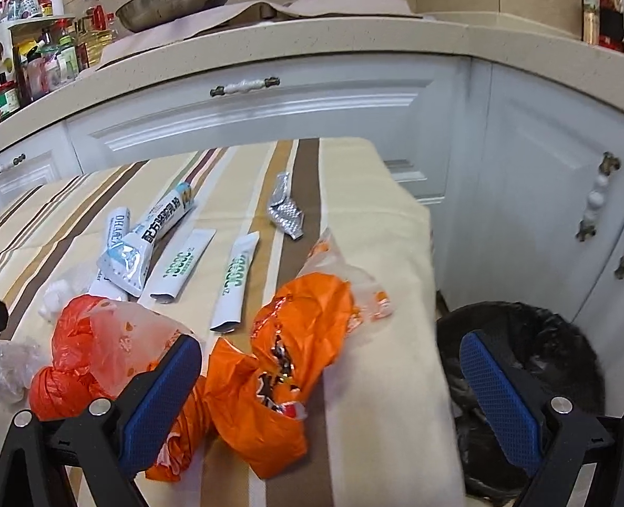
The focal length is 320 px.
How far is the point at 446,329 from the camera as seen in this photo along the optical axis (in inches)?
15.21

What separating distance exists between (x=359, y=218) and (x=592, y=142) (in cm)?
31.1

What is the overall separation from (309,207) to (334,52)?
341 millimetres

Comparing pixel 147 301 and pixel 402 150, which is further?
pixel 402 150

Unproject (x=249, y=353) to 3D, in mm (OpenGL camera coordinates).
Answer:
(-36, -58, -179)

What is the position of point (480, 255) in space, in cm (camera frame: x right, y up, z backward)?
(35.4, -0.5, -61.6)

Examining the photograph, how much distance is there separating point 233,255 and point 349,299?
0.131m

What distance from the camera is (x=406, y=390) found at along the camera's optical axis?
149mm

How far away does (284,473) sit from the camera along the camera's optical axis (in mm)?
123

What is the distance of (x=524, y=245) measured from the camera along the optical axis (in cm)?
44.7

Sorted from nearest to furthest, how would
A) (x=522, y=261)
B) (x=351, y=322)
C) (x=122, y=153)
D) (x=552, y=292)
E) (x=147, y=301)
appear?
(x=351, y=322) → (x=147, y=301) → (x=552, y=292) → (x=522, y=261) → (x=122, y=153)

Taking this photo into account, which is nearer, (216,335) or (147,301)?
(216,335)

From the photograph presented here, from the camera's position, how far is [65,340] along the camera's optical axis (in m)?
0.142

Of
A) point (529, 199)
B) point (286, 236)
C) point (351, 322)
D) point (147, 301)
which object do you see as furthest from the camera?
point (529, 199)

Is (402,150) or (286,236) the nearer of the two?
(286,236)

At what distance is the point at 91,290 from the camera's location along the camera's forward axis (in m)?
0.204

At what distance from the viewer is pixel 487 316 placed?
0.396m

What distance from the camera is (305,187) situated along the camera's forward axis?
0.328 metres

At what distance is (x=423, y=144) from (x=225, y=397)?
0.607m

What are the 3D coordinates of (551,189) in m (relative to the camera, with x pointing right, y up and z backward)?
(0.339, 0.091, -0.361)

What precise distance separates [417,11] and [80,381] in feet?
4.028

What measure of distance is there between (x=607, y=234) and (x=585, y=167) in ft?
0.288

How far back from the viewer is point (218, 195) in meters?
0.337
